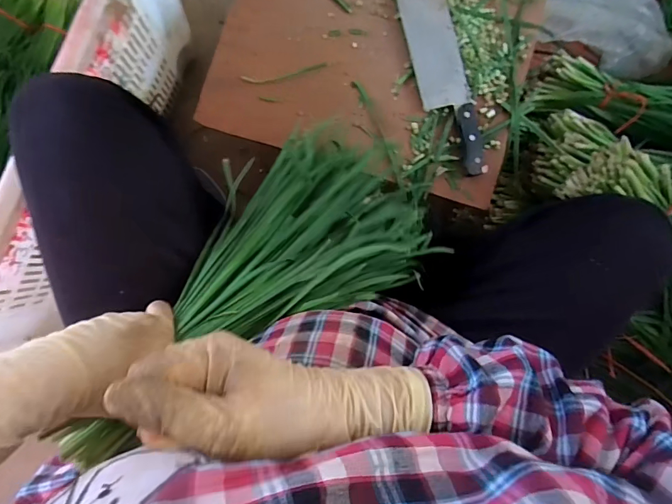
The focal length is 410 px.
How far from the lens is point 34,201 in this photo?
0.35 metres

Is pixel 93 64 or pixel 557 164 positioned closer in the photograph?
pixel 93 64

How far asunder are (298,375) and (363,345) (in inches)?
4.12

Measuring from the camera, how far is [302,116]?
55.2 cm

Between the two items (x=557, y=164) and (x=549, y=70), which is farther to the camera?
(x=549, y=70)

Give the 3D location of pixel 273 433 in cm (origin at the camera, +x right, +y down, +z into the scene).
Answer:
(-3.0, 8.8, 19.8)

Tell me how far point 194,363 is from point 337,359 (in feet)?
0.40

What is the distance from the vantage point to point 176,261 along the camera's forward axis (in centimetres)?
37.9

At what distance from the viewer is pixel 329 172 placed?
1.434 ft

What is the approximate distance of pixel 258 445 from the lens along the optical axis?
194mm

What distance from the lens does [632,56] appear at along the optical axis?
29.60 inches

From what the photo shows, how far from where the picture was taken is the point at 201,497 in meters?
0.16

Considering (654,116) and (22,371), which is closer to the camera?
(22,371)

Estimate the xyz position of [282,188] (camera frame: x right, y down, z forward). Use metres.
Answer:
(-0.055, -0.065, 0.417)

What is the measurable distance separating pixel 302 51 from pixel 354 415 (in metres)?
0.50

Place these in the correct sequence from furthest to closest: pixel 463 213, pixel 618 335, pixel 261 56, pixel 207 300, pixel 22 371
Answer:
pixel 463 213
pixel 618 335
pixel 261 56
pixel 207 300
pixel 22 371

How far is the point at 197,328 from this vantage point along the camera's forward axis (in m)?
0.34

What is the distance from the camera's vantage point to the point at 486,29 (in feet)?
1.90

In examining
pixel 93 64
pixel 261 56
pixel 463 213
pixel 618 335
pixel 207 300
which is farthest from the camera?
pixel 463 213

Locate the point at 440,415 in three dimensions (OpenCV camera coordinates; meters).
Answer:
(0.060, 0.094, 0.237)

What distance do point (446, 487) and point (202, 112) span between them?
52.0 cm

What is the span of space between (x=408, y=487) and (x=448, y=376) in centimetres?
9.2

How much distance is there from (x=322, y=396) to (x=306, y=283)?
0.520 ft
